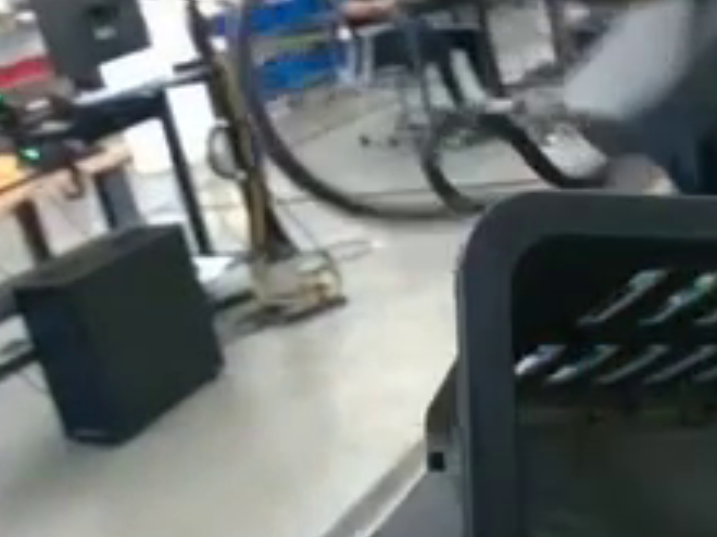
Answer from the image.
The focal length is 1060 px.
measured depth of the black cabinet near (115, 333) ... 329 centimeters
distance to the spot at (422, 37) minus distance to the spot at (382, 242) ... 70 centimeters
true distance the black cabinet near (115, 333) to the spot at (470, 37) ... 280 centimeters
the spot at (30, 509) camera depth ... 302 centimeters
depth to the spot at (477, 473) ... 9 centimeters
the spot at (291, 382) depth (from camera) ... 345 centimeters
